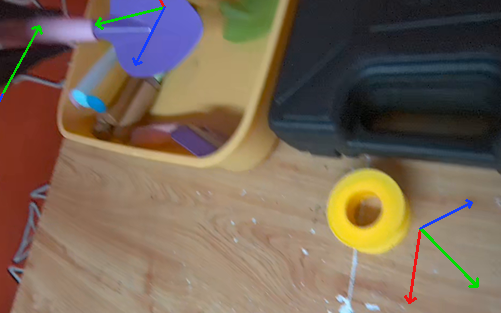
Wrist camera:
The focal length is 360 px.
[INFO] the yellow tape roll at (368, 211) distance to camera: 29.8 cm
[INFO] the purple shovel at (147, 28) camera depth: 35.5 cm
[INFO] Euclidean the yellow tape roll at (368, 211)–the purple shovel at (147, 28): 25.2 cm
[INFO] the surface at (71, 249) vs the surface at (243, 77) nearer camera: the surface at (243, 77)
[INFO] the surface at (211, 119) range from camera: 44.0 cm
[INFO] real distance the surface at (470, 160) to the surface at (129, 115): 39.4 cm
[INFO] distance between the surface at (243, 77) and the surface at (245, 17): 6.8 cm
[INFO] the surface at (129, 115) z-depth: 48.7 cm
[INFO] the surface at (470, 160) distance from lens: 23.5 cm
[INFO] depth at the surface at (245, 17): 44.6 cm
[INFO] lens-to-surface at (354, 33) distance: 28.5 cm
